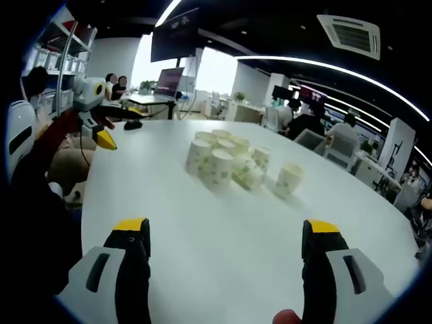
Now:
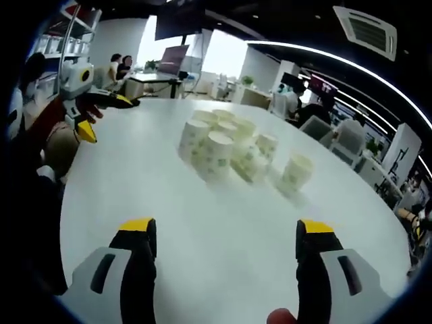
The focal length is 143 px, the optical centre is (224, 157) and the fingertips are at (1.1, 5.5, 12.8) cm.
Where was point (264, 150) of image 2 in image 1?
[260, 162]
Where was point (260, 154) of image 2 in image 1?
[256, 166]
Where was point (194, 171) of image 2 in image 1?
[200, 183]
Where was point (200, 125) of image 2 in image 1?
[203, 145]
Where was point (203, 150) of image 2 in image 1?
[208, 166]
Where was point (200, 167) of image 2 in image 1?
[205, 179]
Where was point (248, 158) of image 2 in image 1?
[245, 171]
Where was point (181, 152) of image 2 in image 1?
[187, 168]
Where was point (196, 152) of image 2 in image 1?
[201, 167]
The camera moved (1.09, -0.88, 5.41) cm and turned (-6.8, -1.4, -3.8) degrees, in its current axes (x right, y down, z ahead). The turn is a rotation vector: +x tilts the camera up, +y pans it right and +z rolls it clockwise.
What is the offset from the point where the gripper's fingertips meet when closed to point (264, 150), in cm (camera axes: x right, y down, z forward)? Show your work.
In image 1: (260, 162)
Lens distortion: small
Without the rotation = (260, 162) rotated by (6.8, 1.4, 3.8) degrees = (264, 148)
Disparity in y = 148 − 150 = -2 px, too small to triangulate
Estimated depth ≈ 34.6 cm
Right of the camera ≈ 10.0 cm
Down from the camera ≈ -1.5 cm
From the fingertips = (right, down, depth) − fingertips = (10.0, -1.5, 34.6) − (1.1, 5.5, 12.8) = (8.9, -7.0, 21.8) cm
Would closing now pinch that exact spot? no
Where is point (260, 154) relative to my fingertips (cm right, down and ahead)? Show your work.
In image 1: (256, 166)
Lens distortion: small
Without the rotation = (256, 166) rotated by (6.8, 1.4, 3.8) degrees = (260, 151)
Disparity in y = 151 − 154 = -3 px, too small to triangulate
Estimated depth ≈ 31.4 cm
Right of the camera ≈ 8.1 cm
Down from the camera ≈ -0.5 cm
From the fingertips = (right, down, depth) − fingertips = (8.1, -0.5, 31.4) − (1.1, 5.5, 12.8) = (7.0, -6.0, 18.6) cm
Would closing now pinch that exact spot? no
